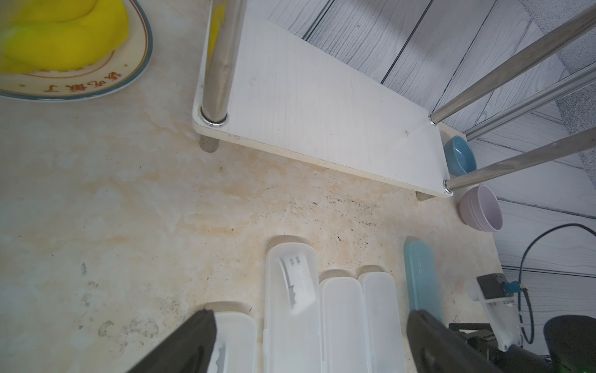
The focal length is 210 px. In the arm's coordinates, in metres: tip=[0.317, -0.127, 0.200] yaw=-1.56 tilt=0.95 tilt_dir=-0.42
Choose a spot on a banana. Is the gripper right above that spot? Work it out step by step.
Banana: at (83, 34)
Where the gripper would land: (226, 295)
Offset right in the picture ≈ -0.168 m
Offset up in the picture ≈ 0.221 m
Picture right, in the arm's axes = (cos(yaw), sin(yaw)) = (cos(-1.56), sin(-1.56)) = (0.011, -1.000)
Picture up, in the arm's axes = (-sin(yaw), cos(yaw)) = (1.000, 0.011)
Move = offset right * picture right + offset up * picture up = -0.168 * (0.011, -1.000) + 0.221 * (1.000, 0.011) = (0.219, 0.170) m
Goal = tip + move = (0.317, -0.127) + (0.219, 0.170) = (0.536, 0.043) m
Length of the move = sqrt(0.219^2 + 0.170^2) = 0.277 m
Lined up (within 0.02 m)? 0.277 >= 0.02, so no
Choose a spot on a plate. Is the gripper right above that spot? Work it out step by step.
Plate: at (98, 79)
Where the gripper would land: (226, 295)
Offset right in the picture ≈ -0.165 m
Offset up in the picture ≈ 0.211 m
Picture right, in the arm's axes = (cos(yaw), sin(yaw)) = (cos(-1.56), sin(-1.56)) = (0.011, -1.000)
Picture up, in the arm's axes = (-sin(yaw), cos(yaw)) = (1.000, 0.011)
Move = offset right * picture right + offset up * picture up = -0.165 * (0.011, -1.000) + 0.211 * (1.000, 0.011) = (0.209, 0.167) m
Goal = tip + move = (0.317, -0.127) + (0.209, 0.167) = (0.526, 0.040) m
Length of the move = sqrt(0.209^2 + 0.167^2) = 0.268 m
Lined up (within 0.02 m)? 0.268 >= 0.02, so no
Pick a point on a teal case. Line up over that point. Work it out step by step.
Teal case: at (419, 255)
Where the gripper would land: (226, 295)
Offset right in the picture ≈ 0.376 m
Offset up in the picture ≈ 0.062 m
Picture right, in the arm's axes = (cos(yaw), sin(yaw)) = (cos(-1.56), sin(-1.56)) = (0.011, -1.000)
Picture up, in the arm's axes = (-sin(yaw), cos(yaw)) = (1.000, 0.011)
Move = offset right * picture right + offset up * picture up = 0.376 * (0.011, -1.000) + 0.062 * (1.000, 0.011) = (0.066, -0.375) m
Goal = tip + move = (0.317, -0.127) + (0.066, -0.375) = (0.383, -0.502) m
Length of the move = sqrt(0.066^2 + (-0.375)^2) = 0.381 m
Lined up already (within 0.02 m)? 0.381 >= 0.02, so no
